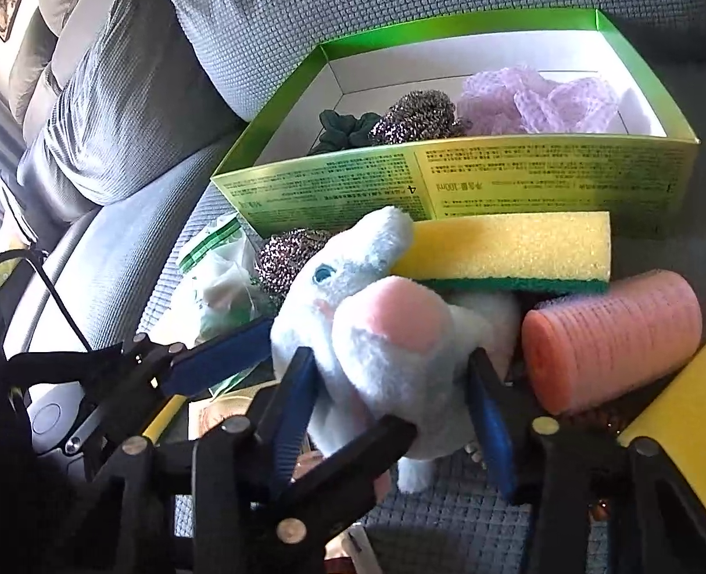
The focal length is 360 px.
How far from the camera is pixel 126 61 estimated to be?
0.381 metres

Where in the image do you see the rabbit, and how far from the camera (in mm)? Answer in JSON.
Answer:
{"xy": [390, 347], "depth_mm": 99}

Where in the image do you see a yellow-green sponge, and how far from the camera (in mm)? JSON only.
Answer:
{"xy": [512, 251], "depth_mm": 119}

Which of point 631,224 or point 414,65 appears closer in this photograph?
point 631,224

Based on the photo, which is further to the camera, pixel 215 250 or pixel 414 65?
pixel 414 65

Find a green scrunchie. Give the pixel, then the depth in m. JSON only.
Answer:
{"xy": [347, 129], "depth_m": 0.257}

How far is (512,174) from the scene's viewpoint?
0.479ft

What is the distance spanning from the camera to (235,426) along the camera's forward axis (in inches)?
3.19

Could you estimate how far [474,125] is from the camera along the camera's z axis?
201 millimetres

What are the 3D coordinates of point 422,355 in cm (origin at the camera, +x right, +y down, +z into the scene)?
(2.0, 2.0, 10.0)

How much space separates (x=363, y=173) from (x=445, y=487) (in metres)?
0.157

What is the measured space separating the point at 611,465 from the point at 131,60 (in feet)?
2.119

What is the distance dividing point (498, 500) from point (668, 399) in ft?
0.263

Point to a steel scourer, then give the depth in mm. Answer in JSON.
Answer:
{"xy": [419, 117], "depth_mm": 194}

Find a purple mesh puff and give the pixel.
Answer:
(541, 100)

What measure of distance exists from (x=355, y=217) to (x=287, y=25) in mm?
252

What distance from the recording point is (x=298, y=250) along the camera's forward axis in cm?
18.5

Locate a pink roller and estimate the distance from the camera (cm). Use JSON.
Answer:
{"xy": [611, 335], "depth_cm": 9.9}

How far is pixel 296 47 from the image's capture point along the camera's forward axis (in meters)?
0.312

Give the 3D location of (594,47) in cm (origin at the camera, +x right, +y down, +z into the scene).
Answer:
(21.2, -21.5, 20.8)

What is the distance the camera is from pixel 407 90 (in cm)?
31.1

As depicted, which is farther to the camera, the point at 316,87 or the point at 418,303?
the point at 316,87

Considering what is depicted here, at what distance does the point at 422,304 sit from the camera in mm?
104
